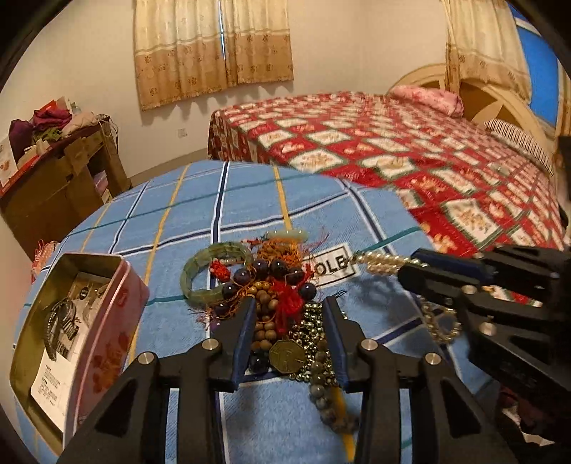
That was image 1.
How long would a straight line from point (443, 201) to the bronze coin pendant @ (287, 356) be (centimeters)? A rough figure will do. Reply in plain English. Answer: 28 centimeters or so.
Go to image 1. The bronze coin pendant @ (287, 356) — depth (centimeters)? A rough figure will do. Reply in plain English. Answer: Estimated at 12 centimeters.
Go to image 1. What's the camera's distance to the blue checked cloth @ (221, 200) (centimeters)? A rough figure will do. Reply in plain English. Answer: About 27 centimeters from the camera.
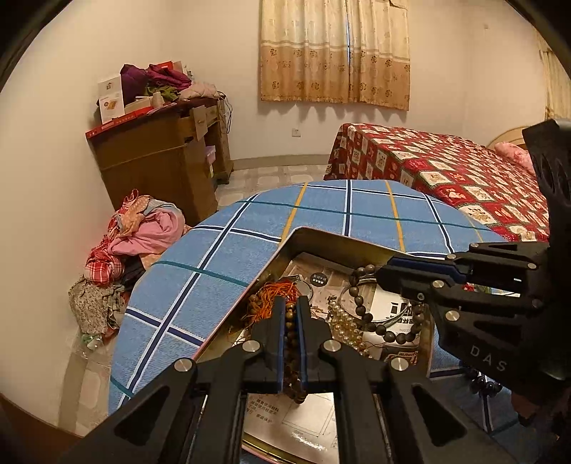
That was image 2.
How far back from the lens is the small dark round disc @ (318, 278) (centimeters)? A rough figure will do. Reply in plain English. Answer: Around 23 centimeters.
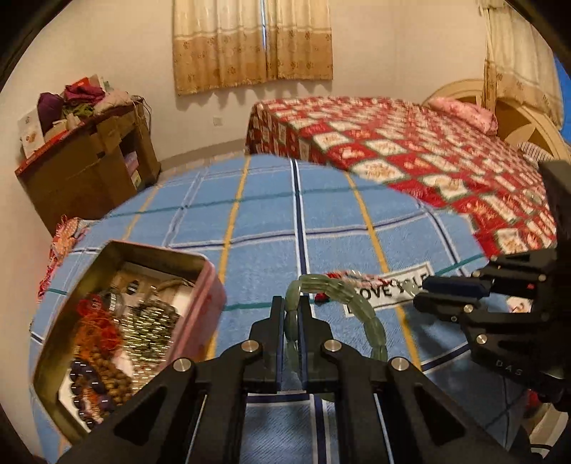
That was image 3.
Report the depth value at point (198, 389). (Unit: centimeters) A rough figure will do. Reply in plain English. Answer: 6 centimeters or so.
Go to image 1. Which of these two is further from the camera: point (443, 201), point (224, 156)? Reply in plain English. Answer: Point (224, 156) is more distant.
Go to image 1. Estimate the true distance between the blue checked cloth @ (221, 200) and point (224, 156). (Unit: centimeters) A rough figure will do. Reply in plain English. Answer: My estimate is 96 centimeters.
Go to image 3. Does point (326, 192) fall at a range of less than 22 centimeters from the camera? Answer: no
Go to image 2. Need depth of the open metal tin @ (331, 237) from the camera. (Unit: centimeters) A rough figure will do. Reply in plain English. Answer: Looks like 22 centimeters.
